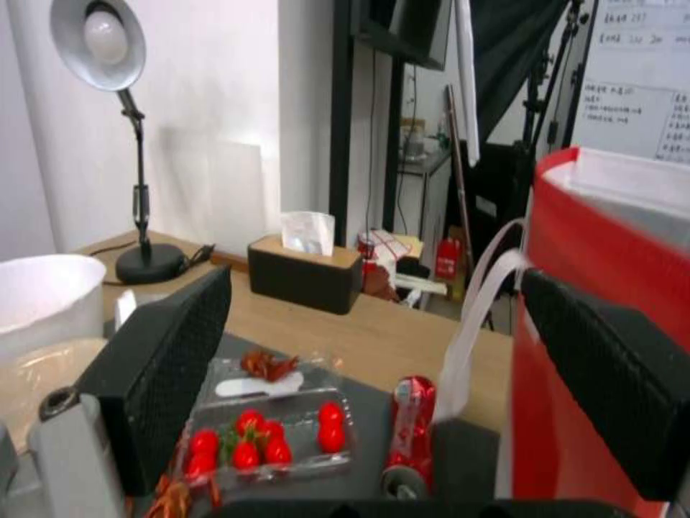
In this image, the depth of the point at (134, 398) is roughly 6.9 centimetres.
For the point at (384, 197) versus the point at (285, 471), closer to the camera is the point at (285, 471).
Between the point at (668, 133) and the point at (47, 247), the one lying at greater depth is the point at (668, 133).
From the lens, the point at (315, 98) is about 86.2 centimetres away.
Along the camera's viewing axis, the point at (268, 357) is 53.3 centimetres out.
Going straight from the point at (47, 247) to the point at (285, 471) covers 116.9 centimetres.
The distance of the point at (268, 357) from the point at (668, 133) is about 217.1 centimetres.
